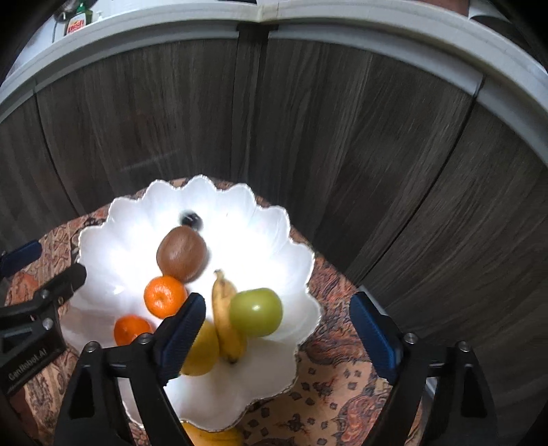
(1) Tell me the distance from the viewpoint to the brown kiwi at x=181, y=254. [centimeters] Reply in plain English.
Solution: The brown kiwi at x=181, y=254 is at a depth of 20.8 cm.
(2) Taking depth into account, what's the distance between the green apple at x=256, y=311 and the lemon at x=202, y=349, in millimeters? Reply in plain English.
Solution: distance from the green apple at x=256, y=311 to the lemon at x=202, y=349 is roughly 58 mm
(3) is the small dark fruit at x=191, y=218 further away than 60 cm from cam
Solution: No
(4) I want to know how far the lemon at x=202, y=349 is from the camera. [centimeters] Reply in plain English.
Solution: The range from the camera to the lemon at x=202, y=349 is 14.6 cm.
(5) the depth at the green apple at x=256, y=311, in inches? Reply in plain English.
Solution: From the lens, the green apple at x=256, y=311 is about 6.9 in away.
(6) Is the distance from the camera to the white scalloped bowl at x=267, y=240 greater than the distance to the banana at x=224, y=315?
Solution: Yes
